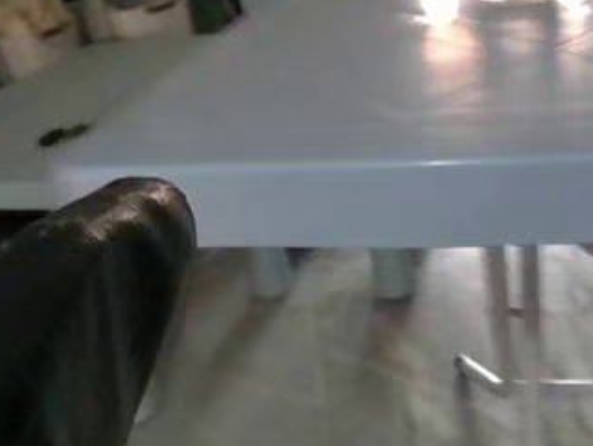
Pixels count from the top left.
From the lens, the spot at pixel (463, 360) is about 121.1 cm away.
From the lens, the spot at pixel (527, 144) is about 28.1 cm away.
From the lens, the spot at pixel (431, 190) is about 28.3 cm away.
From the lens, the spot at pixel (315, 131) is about 32.8 cm away.
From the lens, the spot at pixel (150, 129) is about 36.7 cm away.
